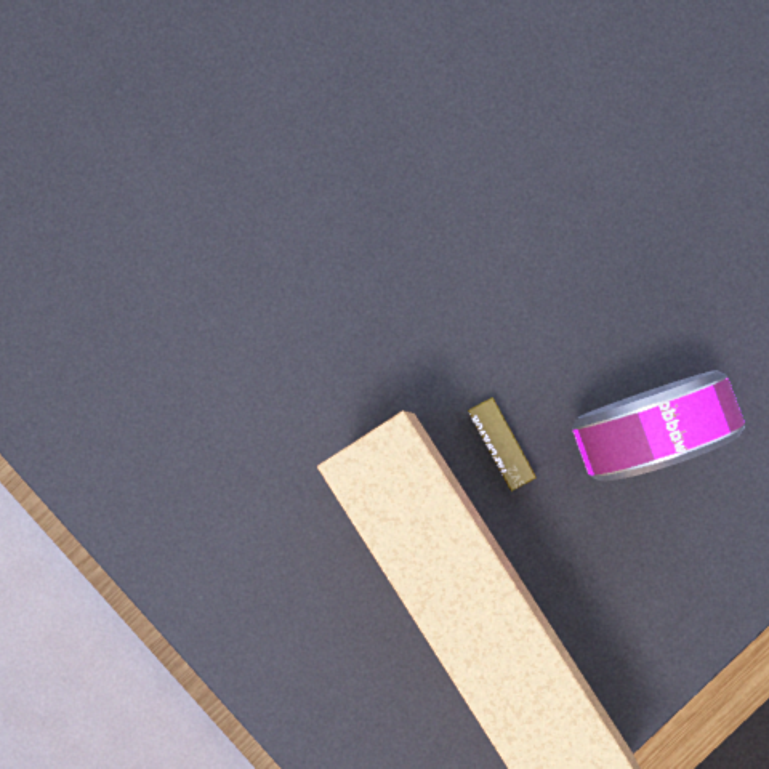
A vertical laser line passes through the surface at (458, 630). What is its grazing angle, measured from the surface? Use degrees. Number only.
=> 90
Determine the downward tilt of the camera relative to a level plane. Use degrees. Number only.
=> 85
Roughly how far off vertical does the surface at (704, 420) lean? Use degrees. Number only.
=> 71
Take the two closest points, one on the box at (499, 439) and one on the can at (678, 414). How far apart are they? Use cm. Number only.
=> 3
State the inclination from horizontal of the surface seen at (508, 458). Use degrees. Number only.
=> 1
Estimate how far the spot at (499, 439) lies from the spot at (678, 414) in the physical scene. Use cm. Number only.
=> 11
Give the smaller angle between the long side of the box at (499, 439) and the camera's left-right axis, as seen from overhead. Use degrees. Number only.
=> 62
